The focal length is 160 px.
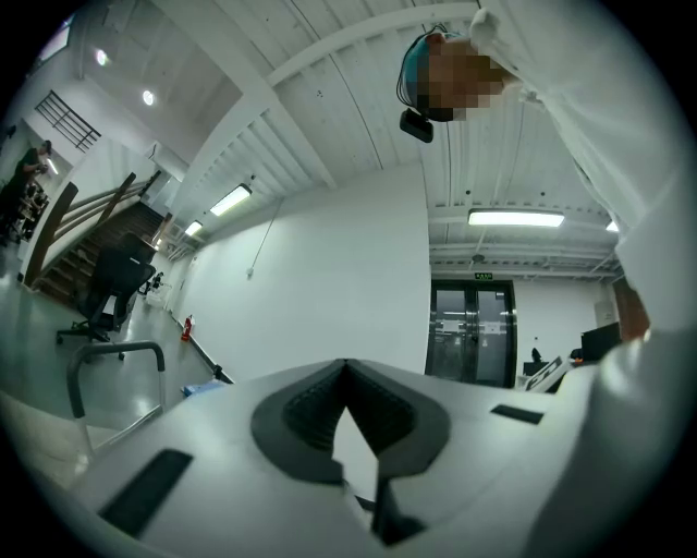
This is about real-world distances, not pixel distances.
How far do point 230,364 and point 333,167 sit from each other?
96.57 inches

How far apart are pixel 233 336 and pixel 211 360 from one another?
0.570 meters

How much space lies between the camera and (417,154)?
1349 millimetres

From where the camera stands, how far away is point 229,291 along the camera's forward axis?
189.5 centimetres

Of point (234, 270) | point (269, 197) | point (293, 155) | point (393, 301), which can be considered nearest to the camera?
point (393, 301)

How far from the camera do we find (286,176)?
1874 mm

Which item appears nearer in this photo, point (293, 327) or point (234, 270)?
point (293, 327)

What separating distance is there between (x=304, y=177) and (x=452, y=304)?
12.116ft

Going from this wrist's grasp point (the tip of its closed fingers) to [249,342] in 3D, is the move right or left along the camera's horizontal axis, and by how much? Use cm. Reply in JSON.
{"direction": "left", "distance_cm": 95.4}

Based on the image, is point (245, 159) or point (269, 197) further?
point (269, 197)

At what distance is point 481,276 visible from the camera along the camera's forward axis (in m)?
2.501

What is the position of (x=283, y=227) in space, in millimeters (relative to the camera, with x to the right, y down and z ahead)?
(-804, -639, 1896)

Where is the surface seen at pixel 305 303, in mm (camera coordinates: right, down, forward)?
(-348, 196, 1282)

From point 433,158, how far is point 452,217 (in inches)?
30.27

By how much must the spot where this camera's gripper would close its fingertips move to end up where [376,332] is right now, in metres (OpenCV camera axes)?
(0.158, 0.276, 0.857)

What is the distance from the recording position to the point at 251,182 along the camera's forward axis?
1981mm

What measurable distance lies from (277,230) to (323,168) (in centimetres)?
94.3

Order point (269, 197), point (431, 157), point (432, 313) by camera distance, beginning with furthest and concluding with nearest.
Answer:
point (432, 313) > point (269, 197) > point (431, 157)

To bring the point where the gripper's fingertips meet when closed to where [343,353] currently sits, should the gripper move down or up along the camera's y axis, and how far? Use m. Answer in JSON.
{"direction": "down", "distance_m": 0.424}

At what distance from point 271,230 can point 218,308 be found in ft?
4.254

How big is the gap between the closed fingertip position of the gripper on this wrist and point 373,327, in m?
0.924

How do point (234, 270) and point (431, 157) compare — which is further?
point (234, 270)

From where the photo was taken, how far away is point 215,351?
1.579 metres

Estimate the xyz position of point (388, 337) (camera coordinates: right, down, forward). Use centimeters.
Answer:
(23.2, 34.6, 92.9)

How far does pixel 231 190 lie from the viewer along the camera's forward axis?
211.9 centimetres

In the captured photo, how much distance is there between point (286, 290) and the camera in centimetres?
143.1

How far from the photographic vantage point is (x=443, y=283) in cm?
350.8
